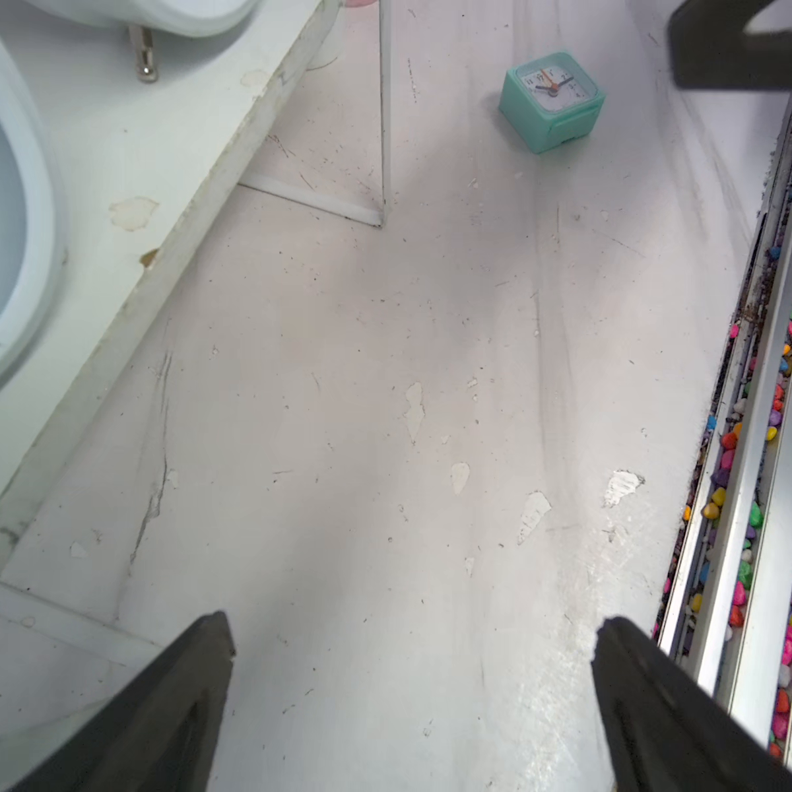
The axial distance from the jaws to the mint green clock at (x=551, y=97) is 13.7 in.
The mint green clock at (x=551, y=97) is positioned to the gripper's right.
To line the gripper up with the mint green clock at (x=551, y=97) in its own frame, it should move 4.1 in right and 4.9 in up.
